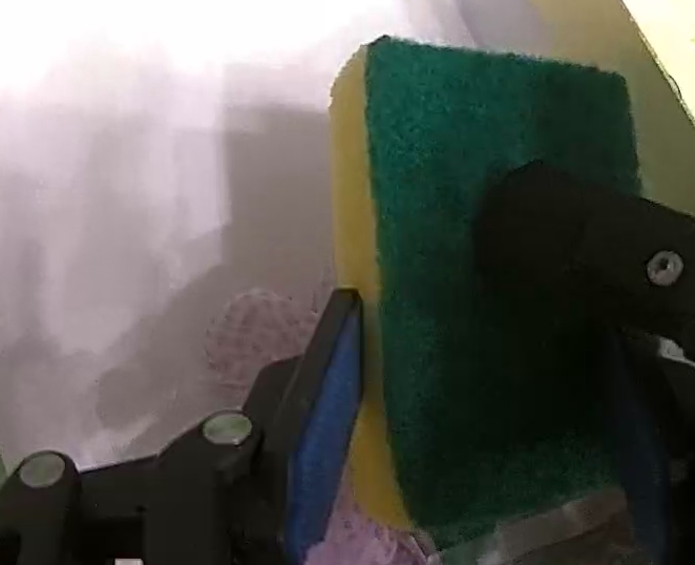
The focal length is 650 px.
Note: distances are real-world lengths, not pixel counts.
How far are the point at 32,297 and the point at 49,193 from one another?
3.1cm

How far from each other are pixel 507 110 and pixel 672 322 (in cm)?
5.8

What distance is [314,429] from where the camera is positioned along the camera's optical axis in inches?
3.51

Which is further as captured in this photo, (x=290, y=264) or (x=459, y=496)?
(x=290, y=264)

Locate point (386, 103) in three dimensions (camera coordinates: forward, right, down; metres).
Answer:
(0.110, 0.007, -0.031)

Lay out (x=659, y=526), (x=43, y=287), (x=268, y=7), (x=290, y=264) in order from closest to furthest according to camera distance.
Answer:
(x=659, y=526) < (x=43, y=287) < (x=290, y=264) < (x=268, y=7)

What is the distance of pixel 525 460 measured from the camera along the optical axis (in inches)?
4.41

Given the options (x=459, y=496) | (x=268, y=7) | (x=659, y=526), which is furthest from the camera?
(x=268, y=7)

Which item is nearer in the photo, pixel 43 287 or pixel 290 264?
pixel 43 287

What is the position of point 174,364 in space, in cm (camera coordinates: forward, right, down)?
(17.3, -4.8, 2.4)

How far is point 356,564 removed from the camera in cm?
13.4

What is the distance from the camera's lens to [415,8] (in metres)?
0.237

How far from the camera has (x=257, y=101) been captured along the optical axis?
0.674 feet

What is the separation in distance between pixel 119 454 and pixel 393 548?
2.95 inches

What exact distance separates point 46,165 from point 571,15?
0.579ft

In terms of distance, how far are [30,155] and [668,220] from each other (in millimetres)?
173

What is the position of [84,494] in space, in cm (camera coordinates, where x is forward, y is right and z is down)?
(8.2, -3.8, 3.1)

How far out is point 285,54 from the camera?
214 millimetres

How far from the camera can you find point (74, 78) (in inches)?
7.38

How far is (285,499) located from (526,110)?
8.5 centimetres

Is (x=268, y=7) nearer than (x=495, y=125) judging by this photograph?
No

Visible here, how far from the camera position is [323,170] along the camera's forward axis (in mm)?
205

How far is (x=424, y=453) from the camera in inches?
4.24
